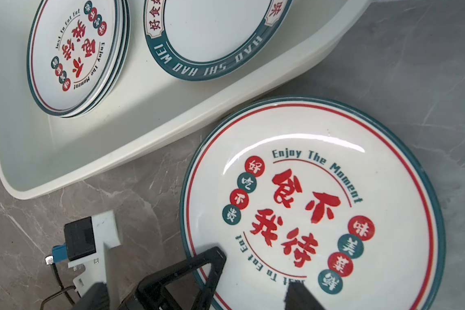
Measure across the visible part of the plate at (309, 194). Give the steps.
Real span ≈ 20.6 cm
Opposite edges: (181, 228), (442, 223)
Span in the image = √((442 - 181)² + (228 - 223)²) = 261 px
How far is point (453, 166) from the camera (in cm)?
19.9
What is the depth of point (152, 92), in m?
0.35
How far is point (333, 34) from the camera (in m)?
0.16
